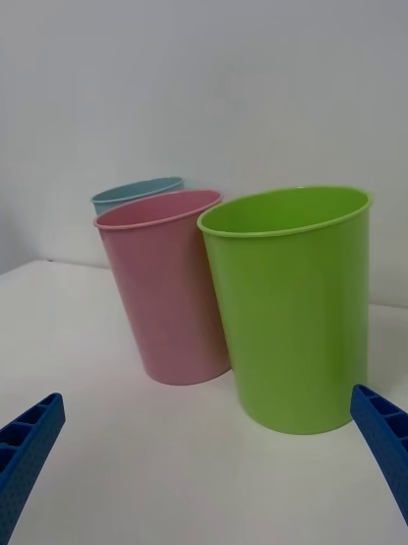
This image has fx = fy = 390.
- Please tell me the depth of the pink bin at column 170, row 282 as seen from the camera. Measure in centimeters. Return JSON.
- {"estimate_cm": 44}
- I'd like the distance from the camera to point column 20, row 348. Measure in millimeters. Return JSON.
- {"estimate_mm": 676}
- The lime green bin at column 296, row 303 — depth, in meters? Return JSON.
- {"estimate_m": 0.32}
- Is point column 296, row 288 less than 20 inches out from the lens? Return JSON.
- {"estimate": true}
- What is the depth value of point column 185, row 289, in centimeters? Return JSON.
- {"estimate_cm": 44}
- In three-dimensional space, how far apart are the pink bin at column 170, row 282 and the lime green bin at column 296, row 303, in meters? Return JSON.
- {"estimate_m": 0.16}
